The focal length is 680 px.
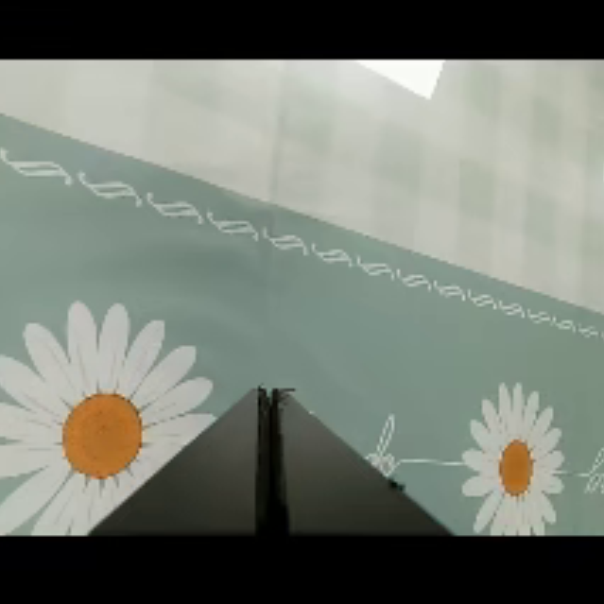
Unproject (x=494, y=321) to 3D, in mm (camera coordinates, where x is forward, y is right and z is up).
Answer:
(493, 138, -14)

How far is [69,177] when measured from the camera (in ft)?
1.008

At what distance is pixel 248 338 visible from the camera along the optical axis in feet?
1.183

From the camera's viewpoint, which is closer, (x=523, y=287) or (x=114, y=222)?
(x=114, y=222)

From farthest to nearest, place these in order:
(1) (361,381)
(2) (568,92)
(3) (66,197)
1. (2) (568,92)
2. (1) (361,381)
3. (3) (66,197)

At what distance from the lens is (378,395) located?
417 mm

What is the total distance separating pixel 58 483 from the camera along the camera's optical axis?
29.2cm

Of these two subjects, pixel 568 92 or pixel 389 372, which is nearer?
pixel 389 372

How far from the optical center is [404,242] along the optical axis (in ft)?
1.448

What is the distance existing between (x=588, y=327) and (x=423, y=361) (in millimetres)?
200

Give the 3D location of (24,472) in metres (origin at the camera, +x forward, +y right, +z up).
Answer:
(0.284, -0.118, -0.072)

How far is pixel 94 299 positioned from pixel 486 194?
305mm

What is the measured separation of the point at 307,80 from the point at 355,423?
20.4cm

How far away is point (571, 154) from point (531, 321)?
153 mm

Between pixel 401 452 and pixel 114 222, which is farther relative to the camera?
pixel 401 452

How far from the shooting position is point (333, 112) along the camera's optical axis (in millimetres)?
410

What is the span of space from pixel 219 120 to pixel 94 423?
169 millimetres

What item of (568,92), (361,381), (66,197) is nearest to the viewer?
(66,197)

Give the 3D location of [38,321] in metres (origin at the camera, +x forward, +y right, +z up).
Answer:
(0.293, -0.115, -0.009)

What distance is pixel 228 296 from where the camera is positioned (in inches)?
13.99

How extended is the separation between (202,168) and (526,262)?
28.1 centimetres

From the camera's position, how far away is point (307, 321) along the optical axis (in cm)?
38.7

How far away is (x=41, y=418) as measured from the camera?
290 mm
